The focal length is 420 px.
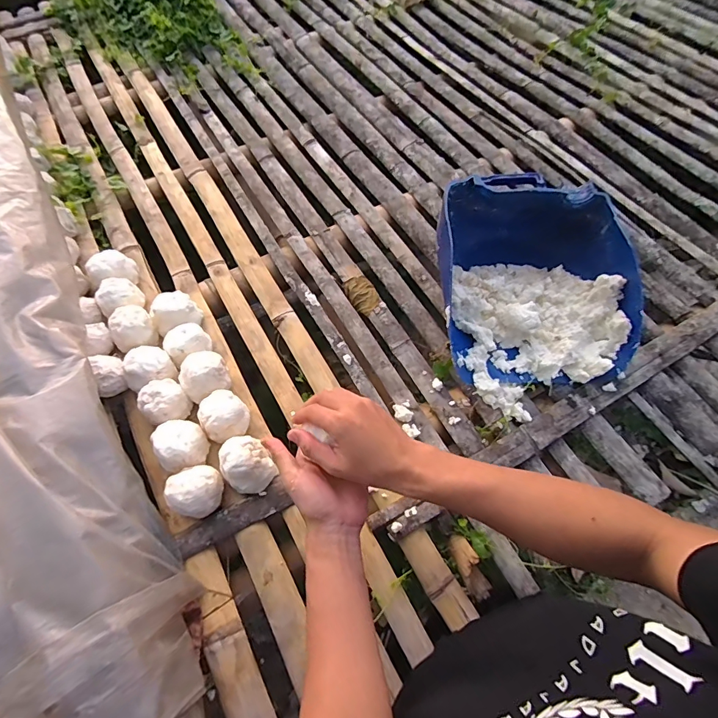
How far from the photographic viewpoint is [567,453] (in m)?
0.62

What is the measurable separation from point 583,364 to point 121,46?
1.43 m

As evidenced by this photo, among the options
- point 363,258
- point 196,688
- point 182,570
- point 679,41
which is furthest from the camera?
point 679,41

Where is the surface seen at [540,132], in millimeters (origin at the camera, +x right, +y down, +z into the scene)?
(413, -516, 950)

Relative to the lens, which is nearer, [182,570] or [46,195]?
[182,570]

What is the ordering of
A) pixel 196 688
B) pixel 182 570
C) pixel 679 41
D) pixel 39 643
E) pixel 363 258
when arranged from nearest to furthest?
1. pixel 39 643
2. pixel 196 688
3. pixel 182 570
4. pixel 363 258
5. pixel 679 41

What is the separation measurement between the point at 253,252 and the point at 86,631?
2.072 feet

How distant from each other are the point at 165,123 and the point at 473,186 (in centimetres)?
79.1

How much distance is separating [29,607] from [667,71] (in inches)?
62.42

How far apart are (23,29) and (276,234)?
1.12m

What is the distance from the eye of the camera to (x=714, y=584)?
29.1cm

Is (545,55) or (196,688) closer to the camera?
(196,688)

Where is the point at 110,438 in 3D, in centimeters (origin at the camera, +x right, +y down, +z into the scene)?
(-33.6, 10.7, 56.3)

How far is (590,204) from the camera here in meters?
0.68

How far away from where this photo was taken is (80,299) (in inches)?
27.37

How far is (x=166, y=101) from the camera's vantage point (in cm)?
106.7

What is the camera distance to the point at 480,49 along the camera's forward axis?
3.730 feet

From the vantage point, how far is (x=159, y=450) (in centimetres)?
56.7

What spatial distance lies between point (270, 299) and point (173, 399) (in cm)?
25.0

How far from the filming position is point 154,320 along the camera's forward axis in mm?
710

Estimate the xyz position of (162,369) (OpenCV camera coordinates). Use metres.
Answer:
(-0.303, 0.016, 0.641)

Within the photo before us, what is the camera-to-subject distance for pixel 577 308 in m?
0.68

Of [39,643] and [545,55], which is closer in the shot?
[39,643]
